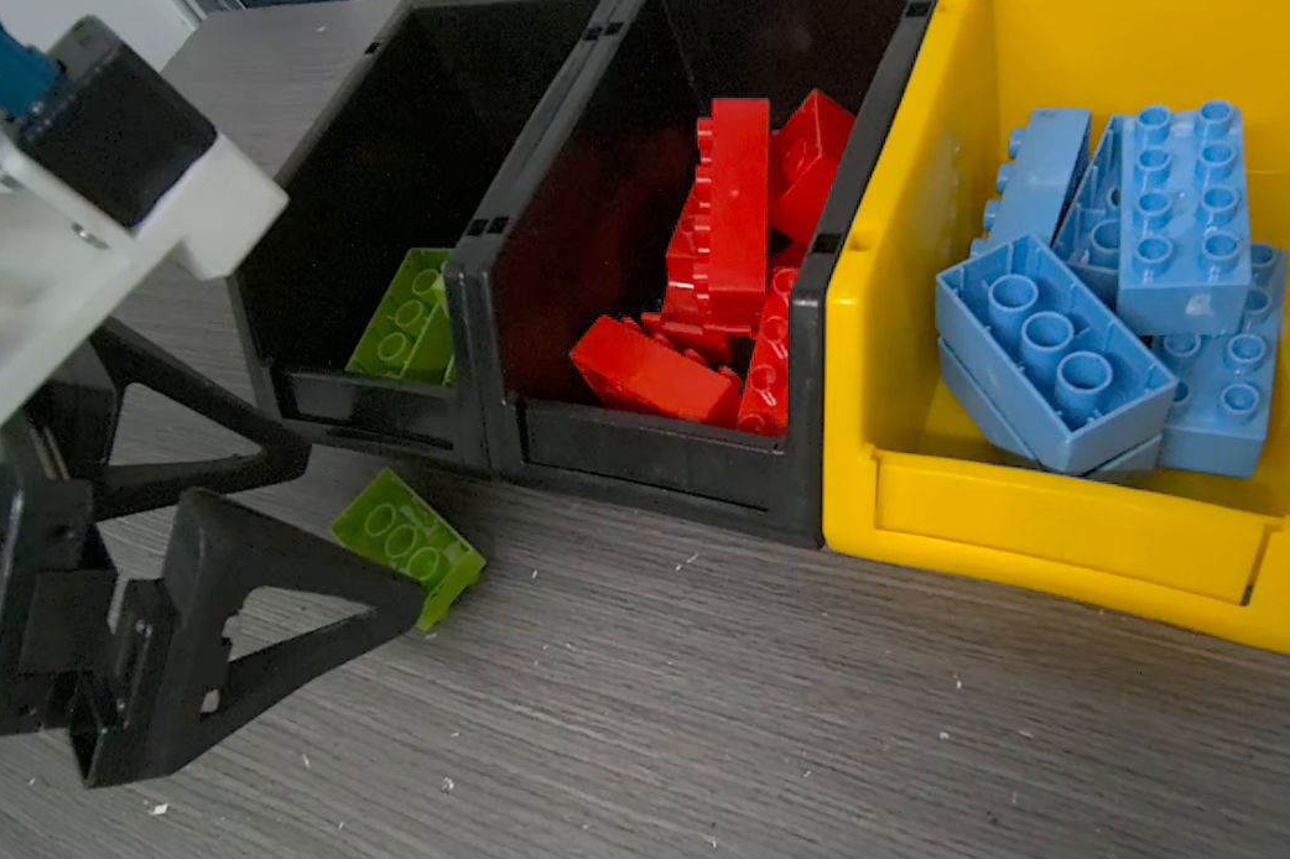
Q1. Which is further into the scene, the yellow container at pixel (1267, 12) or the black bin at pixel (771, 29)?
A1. the black bin

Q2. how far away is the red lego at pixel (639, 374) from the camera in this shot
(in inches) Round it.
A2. around 11 in

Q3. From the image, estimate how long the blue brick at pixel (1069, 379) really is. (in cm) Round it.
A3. around 7 cm

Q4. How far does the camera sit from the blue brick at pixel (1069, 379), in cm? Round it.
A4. around 22 cm

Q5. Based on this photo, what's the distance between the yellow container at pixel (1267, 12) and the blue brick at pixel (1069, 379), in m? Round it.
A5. around 0.12 m

